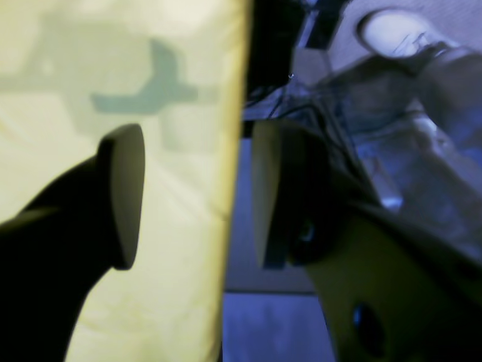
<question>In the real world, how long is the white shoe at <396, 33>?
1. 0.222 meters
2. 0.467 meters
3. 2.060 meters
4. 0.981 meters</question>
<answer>1</answer>
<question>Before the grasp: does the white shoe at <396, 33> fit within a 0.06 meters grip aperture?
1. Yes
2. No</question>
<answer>2</answer>
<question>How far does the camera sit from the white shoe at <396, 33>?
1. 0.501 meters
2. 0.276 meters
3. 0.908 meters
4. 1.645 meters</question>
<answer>3</answer>
